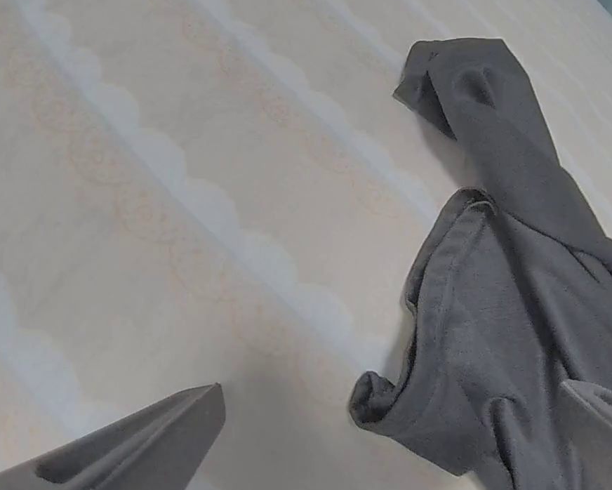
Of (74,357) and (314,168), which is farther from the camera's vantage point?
(314,168)

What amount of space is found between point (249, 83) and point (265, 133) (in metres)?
0.03

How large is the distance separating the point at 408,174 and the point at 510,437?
12.8cm

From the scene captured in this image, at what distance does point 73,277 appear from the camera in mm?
111

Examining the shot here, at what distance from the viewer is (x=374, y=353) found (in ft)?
0.43

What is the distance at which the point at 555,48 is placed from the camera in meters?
0.32

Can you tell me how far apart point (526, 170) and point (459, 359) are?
0.09 metres

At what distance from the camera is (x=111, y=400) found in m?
0.10

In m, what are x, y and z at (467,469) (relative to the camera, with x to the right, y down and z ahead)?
(0.058, 0.090, 0.121)

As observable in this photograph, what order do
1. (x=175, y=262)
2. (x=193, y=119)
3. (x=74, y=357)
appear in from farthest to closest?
(x=193, y=119), (x=175, y=262), (x=74, y=357)

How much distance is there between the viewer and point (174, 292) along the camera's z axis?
12.0 cm

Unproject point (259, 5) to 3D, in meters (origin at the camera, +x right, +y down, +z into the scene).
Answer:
(-0.031, -0.130, 0.180)

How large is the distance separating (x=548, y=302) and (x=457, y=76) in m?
0.12

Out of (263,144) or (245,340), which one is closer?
(245,340)

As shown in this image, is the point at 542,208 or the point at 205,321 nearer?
the point at 205,321

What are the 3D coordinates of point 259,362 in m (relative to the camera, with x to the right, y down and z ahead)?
(-0.016, 0.039, 0.121)

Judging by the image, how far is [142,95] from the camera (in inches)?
5.50

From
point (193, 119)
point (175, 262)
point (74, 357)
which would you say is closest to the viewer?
point (74, 357)

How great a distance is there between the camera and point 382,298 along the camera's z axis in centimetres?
14.2

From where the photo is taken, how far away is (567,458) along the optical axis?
0.13 metres

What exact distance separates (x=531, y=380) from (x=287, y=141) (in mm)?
156

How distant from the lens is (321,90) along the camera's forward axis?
6.79 inches

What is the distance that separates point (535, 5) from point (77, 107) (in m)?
0.53
